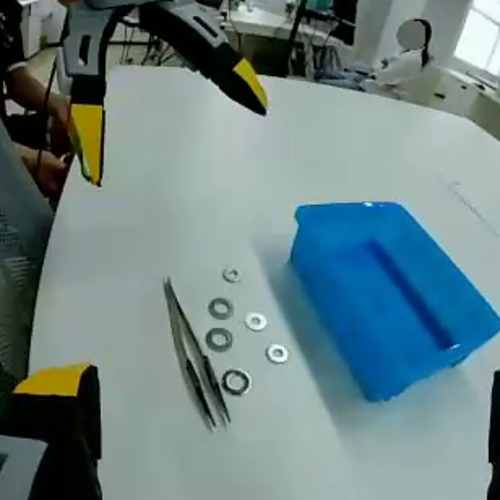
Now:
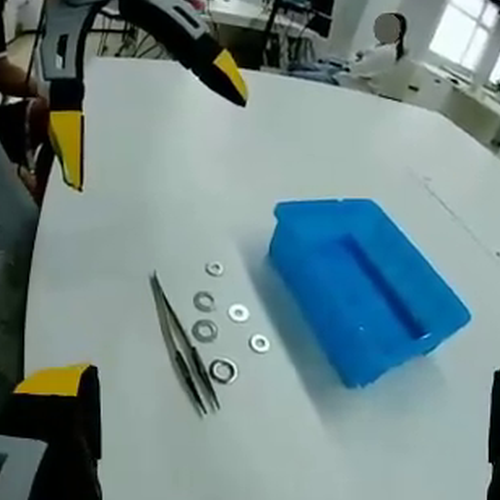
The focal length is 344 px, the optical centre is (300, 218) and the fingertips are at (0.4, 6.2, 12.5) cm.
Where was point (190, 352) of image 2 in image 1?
[202, 361]
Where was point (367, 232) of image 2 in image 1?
[393, 237]
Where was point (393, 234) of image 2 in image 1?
[421, 239]
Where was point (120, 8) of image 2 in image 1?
[140, 17]
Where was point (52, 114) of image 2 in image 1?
[73, 108]
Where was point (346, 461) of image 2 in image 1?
[364, 476]
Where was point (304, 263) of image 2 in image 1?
[325, 269]
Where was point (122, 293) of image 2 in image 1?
[136, 297]
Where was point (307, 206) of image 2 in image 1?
[330, 210]
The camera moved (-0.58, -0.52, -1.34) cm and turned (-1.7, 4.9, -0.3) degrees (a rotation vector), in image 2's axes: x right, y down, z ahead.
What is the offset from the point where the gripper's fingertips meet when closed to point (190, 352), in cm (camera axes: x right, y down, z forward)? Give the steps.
In image 1: (202, 361)
Lens distortion: too large to triangulate
Depth by eye ≈ 22.1 cm
Right of the camera ≈ -7.8 cm
Down from the camera ≈ 9.5 cm
From the fingertips = (right, down, depth) − fingertips = (-7.8, 9.5, 22.1) − (0.4, 6.2, 12.5) = (-8.2, 3.3, 9.6) cm
Between the fingers? no
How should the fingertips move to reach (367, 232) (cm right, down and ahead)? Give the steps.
In image 1: (393, 237)
Lens distortion: small
With the camera's turn undone = (393, 237) rotated by (1.7, -4.9, 0.3) degrees = (362, 227)
Parallax in x = 362 − 367 = -5 px, too small to triangulate
Depth by eye ≈ 36.7 cm
Right of the camera ≈ 7.3 cm
Down from the camera ≈ 1.6 cm
From the fingertips = (right, down, depth) − fingertips = (7.3, 1.6, 36.7) − (0.4, 6.2, 12.5) = (6.9, -4.6, 24.2) cm
Between the fingers? no
